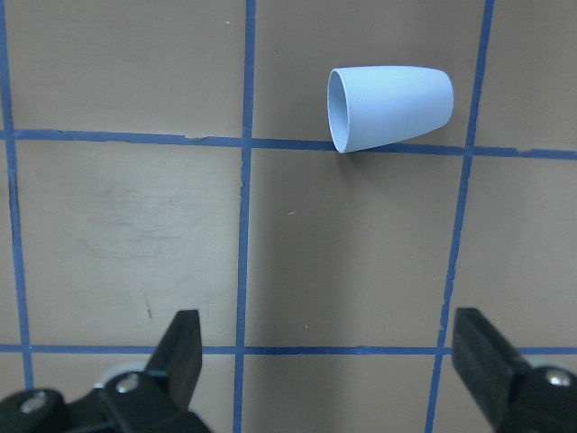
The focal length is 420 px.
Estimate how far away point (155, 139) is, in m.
0.43
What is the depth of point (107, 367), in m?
0.49
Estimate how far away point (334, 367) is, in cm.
50.3
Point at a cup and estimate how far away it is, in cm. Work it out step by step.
Location: (381, 105)
Opposite edges: (329, 111), (453, 103)
Size in the image = √((453 - 329)² + (111 - 103)²) = 124 px
Actual size ≈ 11.7 cm
Distance from the camera = focal length × actual size / size in the image = 420 × 11.7 / 124 = 39.6 cm
